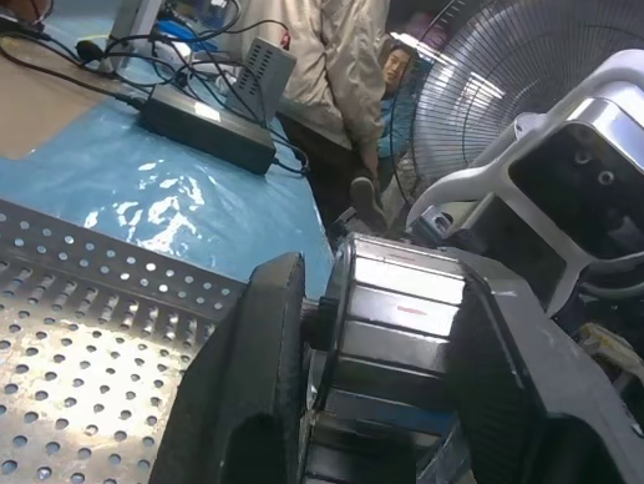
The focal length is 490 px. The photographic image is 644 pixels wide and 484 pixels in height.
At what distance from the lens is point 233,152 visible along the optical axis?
75.0 cm

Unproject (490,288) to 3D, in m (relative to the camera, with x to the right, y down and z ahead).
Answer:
(0.028, 0.008, 0.083)

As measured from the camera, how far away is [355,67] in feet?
4.428

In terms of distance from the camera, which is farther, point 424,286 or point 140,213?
point 140,213

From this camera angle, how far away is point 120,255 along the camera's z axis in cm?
35.6

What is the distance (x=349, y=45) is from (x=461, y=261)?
1327 millimetres

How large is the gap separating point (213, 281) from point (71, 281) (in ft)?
0.330

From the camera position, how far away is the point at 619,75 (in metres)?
0.122

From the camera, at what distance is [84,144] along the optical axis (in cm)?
55.2

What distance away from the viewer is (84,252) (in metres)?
0.348

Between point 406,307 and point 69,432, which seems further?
point 69,432

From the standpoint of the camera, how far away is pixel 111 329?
1.060 feet

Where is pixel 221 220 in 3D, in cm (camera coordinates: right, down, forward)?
(-11.4, -2.4, 55.1)

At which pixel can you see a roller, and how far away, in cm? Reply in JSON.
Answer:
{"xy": [397, 332], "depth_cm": 8.8}

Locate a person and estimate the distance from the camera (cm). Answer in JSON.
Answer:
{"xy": [323, 33], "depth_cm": 132.1}

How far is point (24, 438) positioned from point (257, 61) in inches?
37.39

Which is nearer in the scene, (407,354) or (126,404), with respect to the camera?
(407,354)

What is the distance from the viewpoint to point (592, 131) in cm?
11.9

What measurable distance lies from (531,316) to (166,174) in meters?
0.566
